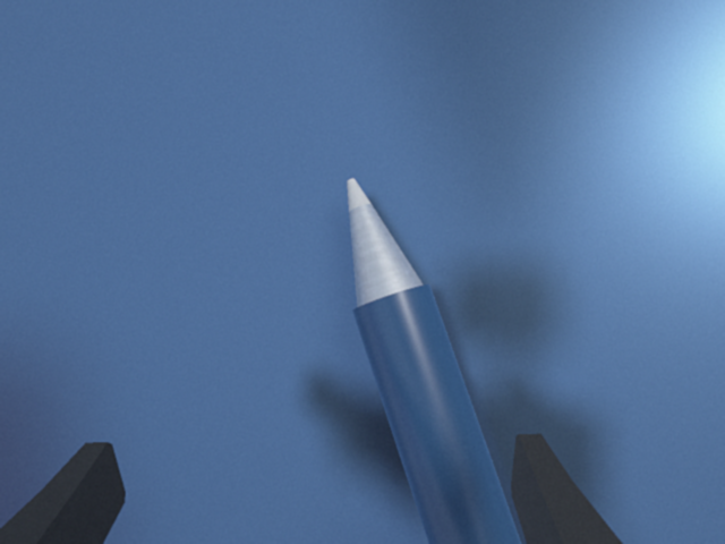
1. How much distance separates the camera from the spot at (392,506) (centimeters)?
Roughly 11.6 cm from the viewpoint.
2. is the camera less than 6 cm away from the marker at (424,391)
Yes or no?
No.
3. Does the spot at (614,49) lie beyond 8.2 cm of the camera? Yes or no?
Yes.
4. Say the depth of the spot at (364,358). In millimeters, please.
Approximately 119 mm.
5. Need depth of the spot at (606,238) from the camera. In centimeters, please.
Close to 10.8 cm.
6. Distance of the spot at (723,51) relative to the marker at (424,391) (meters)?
About 0.091 m.
